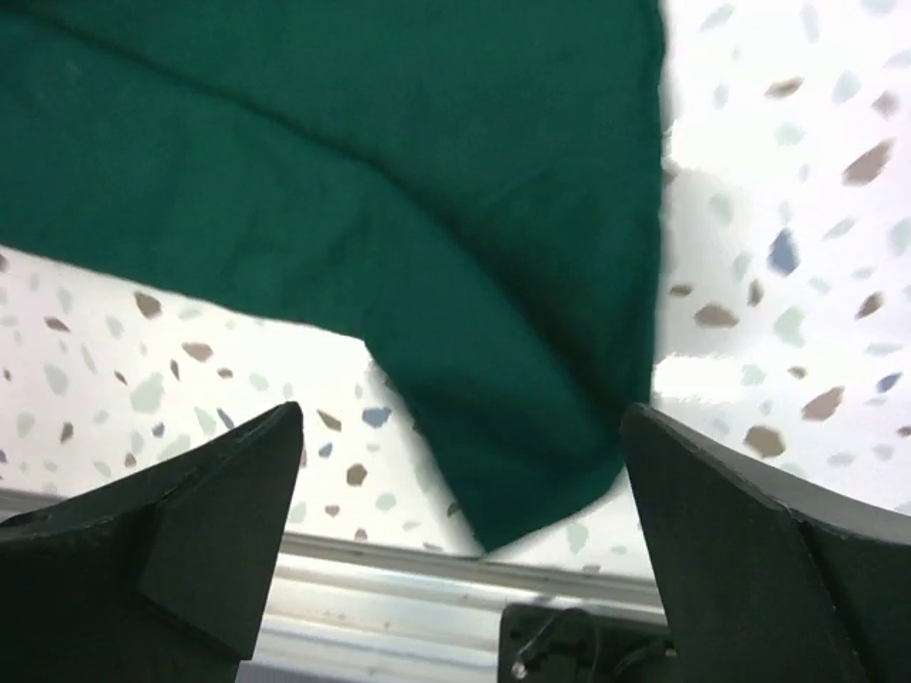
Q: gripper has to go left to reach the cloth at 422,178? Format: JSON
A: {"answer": true}
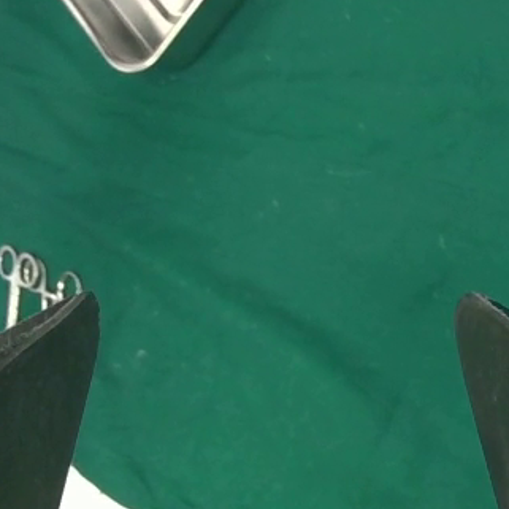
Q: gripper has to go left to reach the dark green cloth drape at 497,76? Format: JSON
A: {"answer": false}
